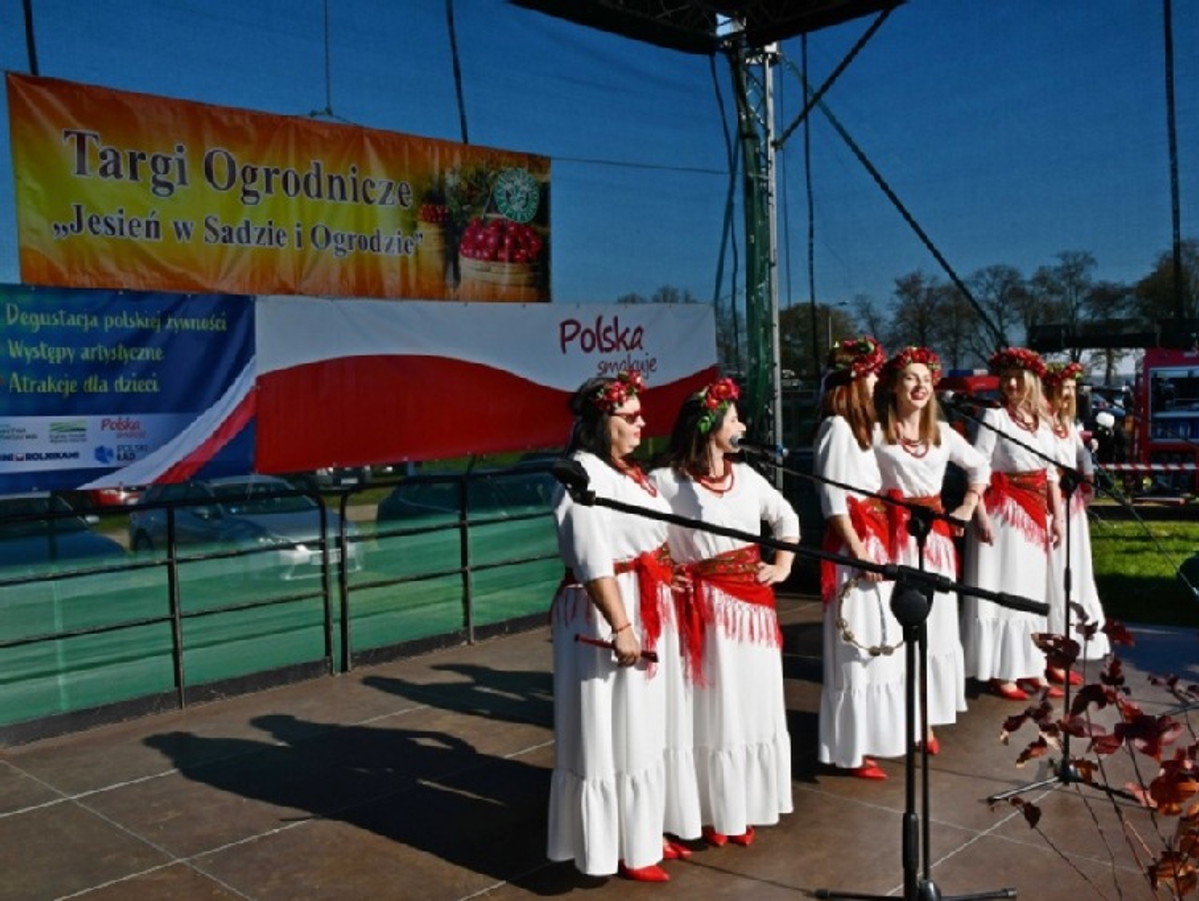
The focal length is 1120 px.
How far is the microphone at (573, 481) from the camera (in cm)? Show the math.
Edge pixels: (557, 459), (595, 503)
True size across the line of sight ≈ 15.0 cm
Size in the image = √((595 − 557)² + (503 − 459)²) = 58 px
Depth = focal length × true size / size in the image = 1120 × 15.0 / 58 = 289.7 cm
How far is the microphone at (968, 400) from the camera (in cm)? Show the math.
Edge pixels: (938, 397), (998, 405)
True size across the line of sight ≈ 28.0 cm
Size in the image = √((998 − 938)² + (405 − 397)²) = 61 px
Depth = focal length × true size / size in the image = 1120 × 28.0 / 61 = 514.1 cm
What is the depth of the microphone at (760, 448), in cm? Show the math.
Edge pixels: (732, 442), (789, 455)
True size across the line of sight ≈ 19.9 cm
Size in the image = √((789 − 732)² + (455 − 442)²) = 58 px
Depth = focal length × true size / size in the image = 1120 × 19.9 / 58 = 384.3 cm
